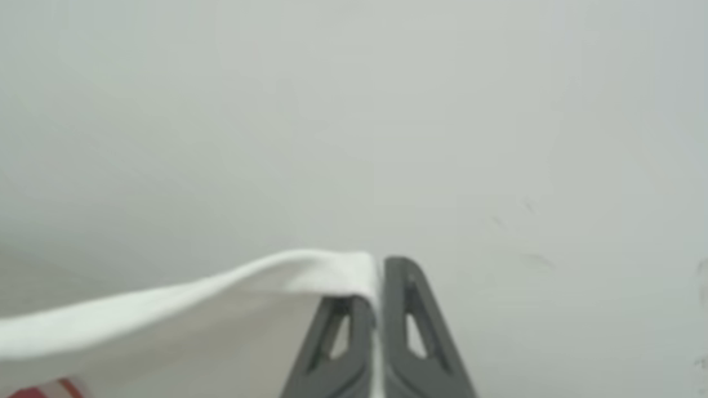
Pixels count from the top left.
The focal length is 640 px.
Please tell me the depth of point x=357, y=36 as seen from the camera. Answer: 61.1 centimeters
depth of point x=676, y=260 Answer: 60.1 centimeters
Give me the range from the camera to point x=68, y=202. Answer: 73.3 centimeters
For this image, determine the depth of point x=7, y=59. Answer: 69.9 centimeters
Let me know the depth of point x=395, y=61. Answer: 60.9 centimeters
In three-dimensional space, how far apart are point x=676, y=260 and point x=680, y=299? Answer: 4.2 centimeters
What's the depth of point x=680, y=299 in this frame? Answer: 61.0 centimeters
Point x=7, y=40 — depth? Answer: 69.3 centimeters
